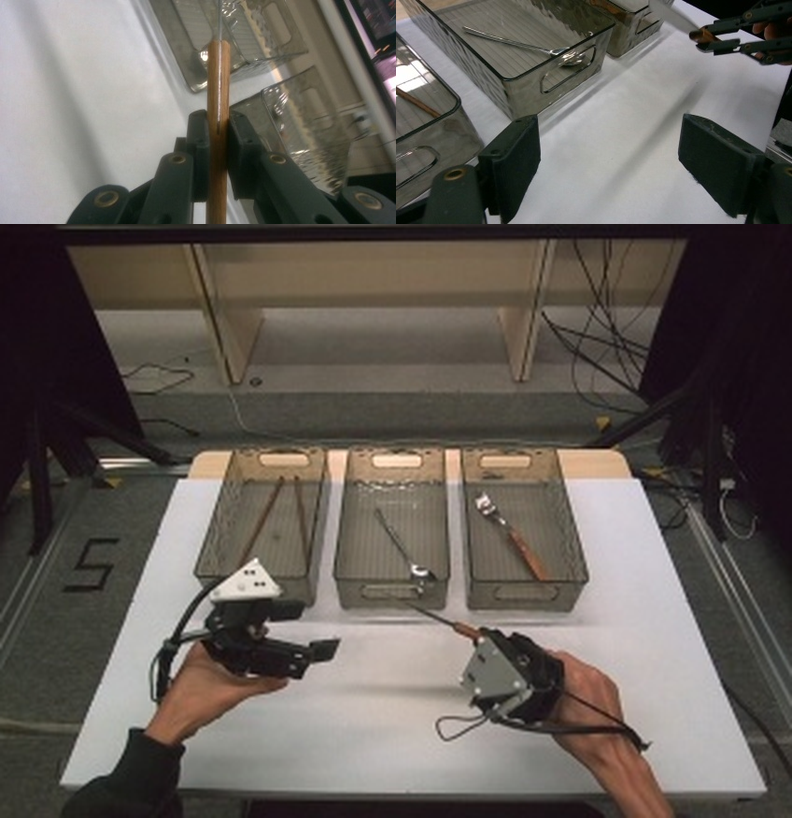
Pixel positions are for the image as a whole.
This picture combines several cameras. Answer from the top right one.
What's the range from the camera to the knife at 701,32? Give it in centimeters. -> 21.1 centimeters
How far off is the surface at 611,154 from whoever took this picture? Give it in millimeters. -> 229 millimeters
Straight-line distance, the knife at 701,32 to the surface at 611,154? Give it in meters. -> 0.162 meters
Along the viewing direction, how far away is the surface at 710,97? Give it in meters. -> 0.310 meters
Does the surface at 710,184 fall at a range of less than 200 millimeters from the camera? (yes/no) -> Yes
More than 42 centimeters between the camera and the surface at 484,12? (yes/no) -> No
